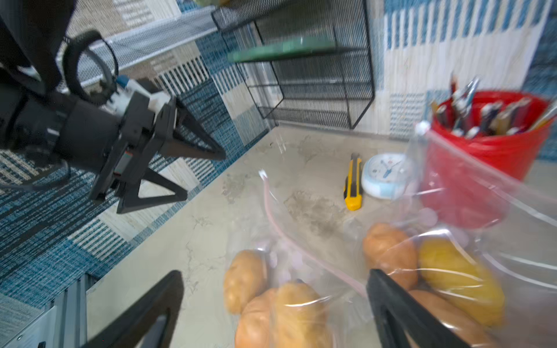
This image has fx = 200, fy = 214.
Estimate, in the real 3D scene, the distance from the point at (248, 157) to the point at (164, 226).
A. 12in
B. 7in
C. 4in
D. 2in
A
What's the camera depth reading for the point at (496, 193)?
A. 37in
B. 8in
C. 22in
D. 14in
B
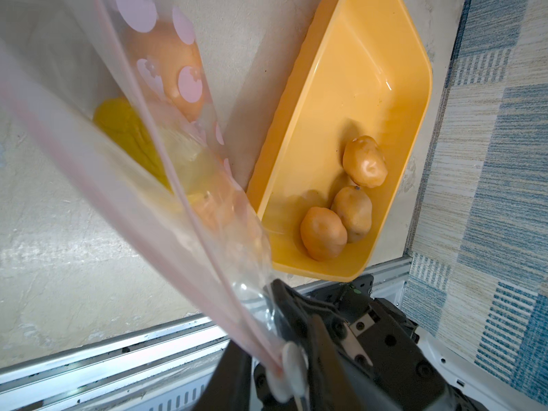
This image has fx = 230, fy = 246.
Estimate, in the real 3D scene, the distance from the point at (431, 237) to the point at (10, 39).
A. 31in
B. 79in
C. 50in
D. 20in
A
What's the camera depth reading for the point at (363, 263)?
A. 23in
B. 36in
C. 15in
C
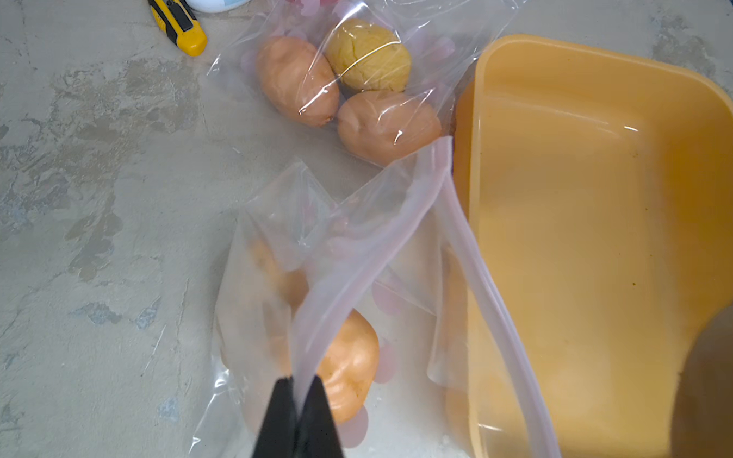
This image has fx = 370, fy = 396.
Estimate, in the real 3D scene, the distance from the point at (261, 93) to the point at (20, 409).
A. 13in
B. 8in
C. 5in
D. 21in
A
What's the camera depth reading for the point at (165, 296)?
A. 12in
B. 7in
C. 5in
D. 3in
A
